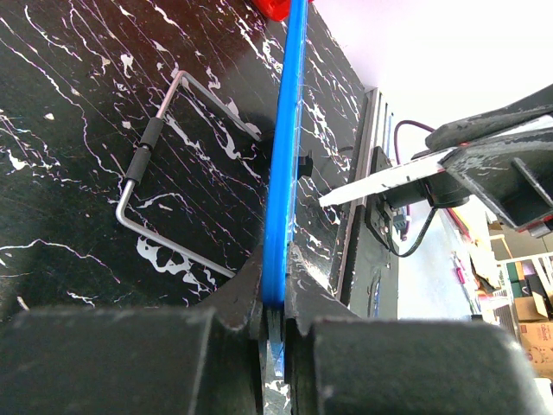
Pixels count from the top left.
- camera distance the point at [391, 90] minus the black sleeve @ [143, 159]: 508 mm
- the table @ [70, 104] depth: 216 mm
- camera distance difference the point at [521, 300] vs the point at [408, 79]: 2367 mm
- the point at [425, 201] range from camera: 758 mm
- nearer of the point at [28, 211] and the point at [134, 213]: the point at [28, 211]
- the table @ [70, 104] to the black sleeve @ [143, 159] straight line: 56 mm
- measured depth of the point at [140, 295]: 216 mm
